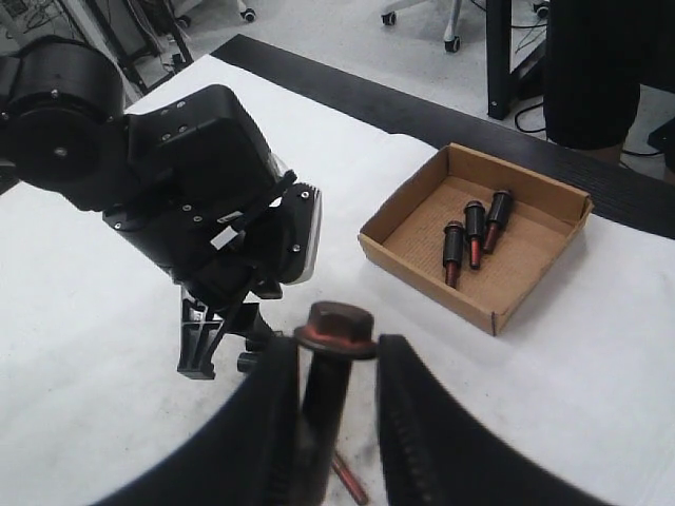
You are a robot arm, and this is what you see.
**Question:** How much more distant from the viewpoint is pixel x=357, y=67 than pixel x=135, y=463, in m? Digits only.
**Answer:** 1.54

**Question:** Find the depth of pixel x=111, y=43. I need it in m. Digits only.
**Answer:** 1.91

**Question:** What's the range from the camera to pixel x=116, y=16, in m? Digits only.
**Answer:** 2.23

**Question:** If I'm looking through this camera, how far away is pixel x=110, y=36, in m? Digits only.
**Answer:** 1.93

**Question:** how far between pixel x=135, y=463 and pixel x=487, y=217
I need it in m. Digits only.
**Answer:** 0.39

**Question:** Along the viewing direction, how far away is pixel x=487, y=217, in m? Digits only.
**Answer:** 0.51

